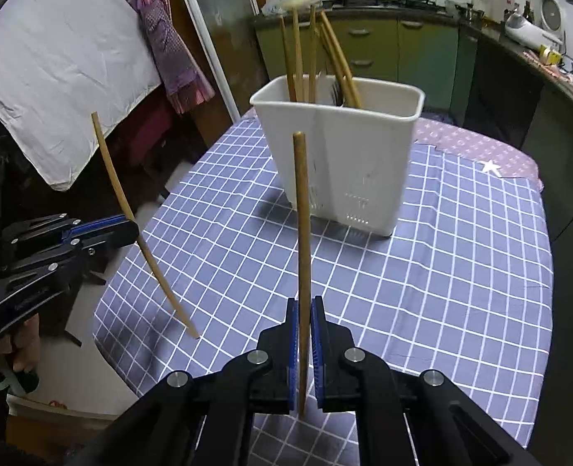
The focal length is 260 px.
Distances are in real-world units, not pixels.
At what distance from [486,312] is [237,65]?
59.11 inches

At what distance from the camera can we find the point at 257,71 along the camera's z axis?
143.1 centimetres

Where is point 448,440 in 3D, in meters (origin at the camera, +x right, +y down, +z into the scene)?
(0.039, 0.050, 0.036)

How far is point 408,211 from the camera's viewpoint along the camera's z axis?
289mm

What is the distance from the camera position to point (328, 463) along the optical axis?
6.22 inches

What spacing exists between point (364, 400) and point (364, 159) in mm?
181

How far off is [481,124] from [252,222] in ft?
4.558

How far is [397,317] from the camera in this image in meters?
0.224

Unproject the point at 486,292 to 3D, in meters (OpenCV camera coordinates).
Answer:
(0.216, 0.062, 0.209)

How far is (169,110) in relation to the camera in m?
1.277

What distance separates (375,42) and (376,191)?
1548mm

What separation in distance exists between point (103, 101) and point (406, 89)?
1.109 metres

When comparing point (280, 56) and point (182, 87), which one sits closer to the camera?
point (182, 87)

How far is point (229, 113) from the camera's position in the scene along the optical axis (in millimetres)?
1273

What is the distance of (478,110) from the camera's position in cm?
97.2

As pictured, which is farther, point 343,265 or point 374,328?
point 343,265

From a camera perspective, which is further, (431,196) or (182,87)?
(182,87)

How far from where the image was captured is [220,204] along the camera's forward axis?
370 mm

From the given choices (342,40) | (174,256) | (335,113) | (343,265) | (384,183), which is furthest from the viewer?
(342,40)

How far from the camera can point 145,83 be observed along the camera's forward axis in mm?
945

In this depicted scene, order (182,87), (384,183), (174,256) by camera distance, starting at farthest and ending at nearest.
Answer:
(182,87) > (174,256) > (384,183)

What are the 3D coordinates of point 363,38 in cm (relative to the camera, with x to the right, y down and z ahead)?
(44.3, -119.7, 117.3)

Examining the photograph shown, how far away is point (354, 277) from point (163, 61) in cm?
128.7
